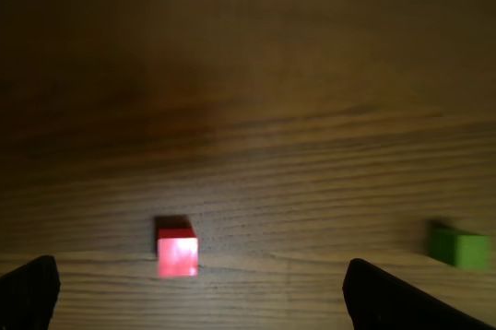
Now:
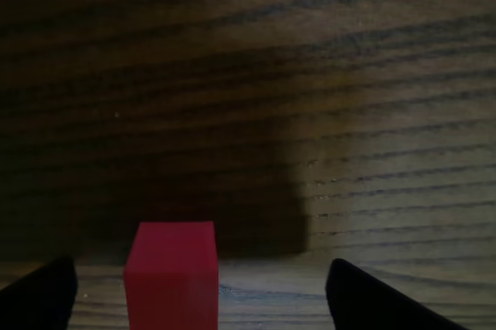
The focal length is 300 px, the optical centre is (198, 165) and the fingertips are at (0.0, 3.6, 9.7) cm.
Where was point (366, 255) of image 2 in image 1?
[264, 246]
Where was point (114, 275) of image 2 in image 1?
[143, 258]
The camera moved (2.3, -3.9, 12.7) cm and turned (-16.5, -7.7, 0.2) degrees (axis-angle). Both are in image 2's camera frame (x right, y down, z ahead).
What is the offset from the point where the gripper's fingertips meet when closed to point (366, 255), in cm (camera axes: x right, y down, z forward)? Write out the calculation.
Same point in image 1: (264, 246)
Lens distortion: small
With the camera's turn undone = (264, 246) rotated by (16.5, 7.7, -0.2) degrees = (305, 159)
Shift in y = 159 − 255 = -96 px
Pixels from centre = 159 − 165 = -6 px
Depth = (focal length × move down − pixels from centre × move ahead) / shift = (300 × (-3.9) − (-6) × 12.7) / (-96) = (-1170 − (-76.2)) / (-96) = -1093.8 / (-96) = 11.4 cm
Right of the camera = (x − centre x) × depth / focal length = (366 − 198) × 11.4 / 300 = 6.4 cm
Down from the camera = (y − centre y) × depth / focal length = (255 − 165) × 11.4 / 300 = 3.4 cm
From the fingertips = (right, down, depth) − fingertips = (6.4, 3.4, 11.4) − (0.0, 3.6, 9.7) = (6.4, -0.2, 1.7) cm
If I closed now, would that point be between the fingertips? no
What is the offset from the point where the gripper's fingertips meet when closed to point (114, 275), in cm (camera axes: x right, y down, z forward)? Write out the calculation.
Same point in image 1: (143, 258)
Lens distortion: small
With the camera's turn undone = (143, 258) rotated by (16.5, 7.7, -0.2) degrees = (186, 168)
Shift in y = 168 − 275 = -107 px
Pixels from centre = 168 − 165 = 3 px
Depth = (focal length × move down − pixels from centre × move ahead) / shift = (300 × (-3.9) − 3 × 12.7) / (-107) = (-1170 − 38.1) / (-107) = -1208.1 / (-107) = 11.3 cm
Right of the camera = (x − centre x) × depth / focal length = (114 − 198) × 11.3 / 300 = -3.2 cm
Down from the camera = (y − centre y) × depth / focal length = (275 − 165) × 11.3 / 300 = 4.1 cm
From the fingertips = (right, down, depth) − fingertips = (-3.2, 4.1, 11.3) − (0.0, 3.6, 9.7) = (-3.2, 0.5, 1.6) cm
If I closed now, would that point be between the fingertips? maybe
